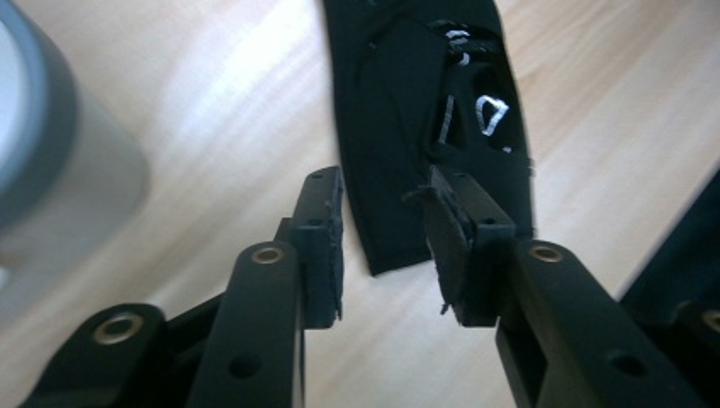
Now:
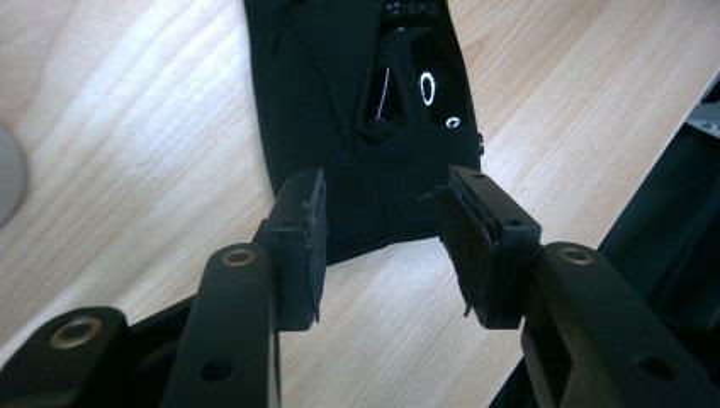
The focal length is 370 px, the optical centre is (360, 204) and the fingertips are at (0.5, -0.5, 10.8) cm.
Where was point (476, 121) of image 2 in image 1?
[529, 146]
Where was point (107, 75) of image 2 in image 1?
[213, 98]
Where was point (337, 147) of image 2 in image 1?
[406, 165]
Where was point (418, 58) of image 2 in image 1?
[478, 89]
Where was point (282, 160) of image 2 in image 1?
[359, 176]
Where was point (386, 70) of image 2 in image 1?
[449, 99]
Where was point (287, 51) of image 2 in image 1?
[367, 82]
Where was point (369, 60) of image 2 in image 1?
[434, 89]
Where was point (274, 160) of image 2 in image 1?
[352, 177]
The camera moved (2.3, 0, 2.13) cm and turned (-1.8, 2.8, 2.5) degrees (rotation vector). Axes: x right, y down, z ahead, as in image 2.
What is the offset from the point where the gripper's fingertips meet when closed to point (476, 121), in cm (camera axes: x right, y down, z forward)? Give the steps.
In image 1: (529, 146)
Lens distortion: small
Corrected for the turn = (529, 146) rotated by (1.8, -2.8, -2.5) degrees = (506, 129)
Parallax in x = 506 - 476 = 30 px
Pixels from centre = 506 - 360 = 146 px
Depth = (focal length · move right - pixels from centre · move ahead) / parallax = (370 · 2.3 - 146 · 2.13) / 30 = (851 - 310.98) / 30 = 540.02 / 30 = 18.0 cm
Right of the camera = (x - centre x) · depth / focal length = (476 - 360) · 18.0 / 370 = 5.6 cm
Down from the camera = (y - centre y) · depth / focal length = (121 - 204) · 18.0 / 370 = -4.0 cm
From the fingertips = (right, down, depth) - fingertips = (5.6, -4.0, 18.0) - (0.5, -0.5, 10.8) = (5.1, -3.5, 7.2) cm
Would the fingertips close on that exact spot? no
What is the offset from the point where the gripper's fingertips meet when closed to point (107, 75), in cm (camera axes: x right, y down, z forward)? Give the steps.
In image 1: (213, 98)
Lens distortion: small
Corrected for the turn = (213, 98) rotated by (1.8, -2.8, -2.5) degrees = (185, 90)
Parallax in x = 185 - 107 = 78 px
Pixels from centre = 185 - 360 = -175 px
Depth = (focal length · move right - pixels from centre · move ahead) / parallax = (370 · 2.3 - (-175) · 2.13) / 78 = (851 - (-372.75)) / 78 = 1223.75 / 78 = 15.7 cm
Right of the camera = (x - centre x) · depth / focal length = (107 - 360) · 15.7 / 370 = -10.7 cm
Down from the camera = (y - centre y) · depth / focal length = (75 - 204) · 15.7 / 370 = -5.5 cm
From the fingertips = (right, down, depth) - fingertips = (-10.7, -5.5, 15.7) - (0.5, -0.5, 10.8) = (-11.2, -5.0, 4.9) cm
Would the fingertips close on that exact spot? no
